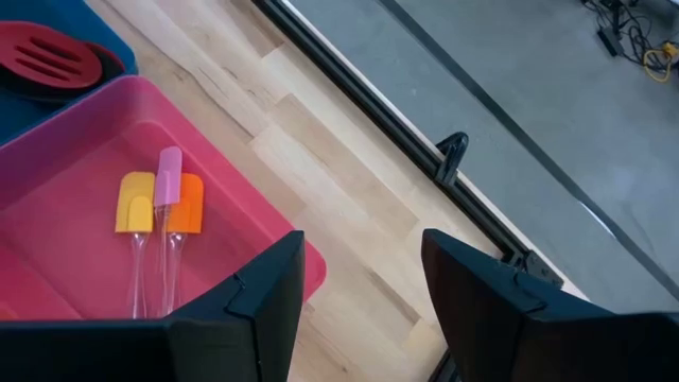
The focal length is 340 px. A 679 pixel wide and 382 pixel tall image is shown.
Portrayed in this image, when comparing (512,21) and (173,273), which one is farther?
(512,21)

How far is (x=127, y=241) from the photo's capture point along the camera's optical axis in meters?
0.326

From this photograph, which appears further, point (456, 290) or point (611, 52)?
point (611, 52)

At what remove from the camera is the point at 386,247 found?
15.88 inches

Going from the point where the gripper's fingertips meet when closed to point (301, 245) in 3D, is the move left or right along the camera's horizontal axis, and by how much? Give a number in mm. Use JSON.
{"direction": "left", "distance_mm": 20}

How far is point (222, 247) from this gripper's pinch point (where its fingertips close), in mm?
276

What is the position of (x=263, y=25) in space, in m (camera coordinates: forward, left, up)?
(0.434, 0.094, 0.204)

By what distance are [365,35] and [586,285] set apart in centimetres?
151.5

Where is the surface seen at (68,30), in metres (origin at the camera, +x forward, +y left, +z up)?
(0.357, 0.282, 0.165)

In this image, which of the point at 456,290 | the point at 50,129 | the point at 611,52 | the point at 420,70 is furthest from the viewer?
the point at 611,52

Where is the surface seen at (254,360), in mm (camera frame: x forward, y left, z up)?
(58, 14, -29)

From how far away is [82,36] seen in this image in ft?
1.153

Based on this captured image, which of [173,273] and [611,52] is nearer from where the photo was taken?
[173,273]

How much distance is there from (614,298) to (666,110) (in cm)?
133.1

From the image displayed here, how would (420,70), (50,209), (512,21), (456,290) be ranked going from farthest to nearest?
(512,21) > (420,70) > (50,209) > (456,290)

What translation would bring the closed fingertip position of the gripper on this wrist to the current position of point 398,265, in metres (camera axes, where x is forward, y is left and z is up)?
(0.293, -0.060, -0.072)

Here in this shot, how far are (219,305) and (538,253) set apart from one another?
481mm

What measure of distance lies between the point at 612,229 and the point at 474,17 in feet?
4.250

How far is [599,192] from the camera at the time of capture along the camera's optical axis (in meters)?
1.740

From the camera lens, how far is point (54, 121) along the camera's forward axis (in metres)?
0.277

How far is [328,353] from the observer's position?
354 millimetres

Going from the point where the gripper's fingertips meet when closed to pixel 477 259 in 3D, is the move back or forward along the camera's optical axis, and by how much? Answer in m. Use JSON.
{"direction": "back", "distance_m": 0.026}

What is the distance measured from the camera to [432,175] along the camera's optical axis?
1.456ft

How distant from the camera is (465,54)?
5.694ft

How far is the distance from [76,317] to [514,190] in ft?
5.410

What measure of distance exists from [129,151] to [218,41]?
16.5cm

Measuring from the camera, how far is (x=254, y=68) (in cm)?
41.4
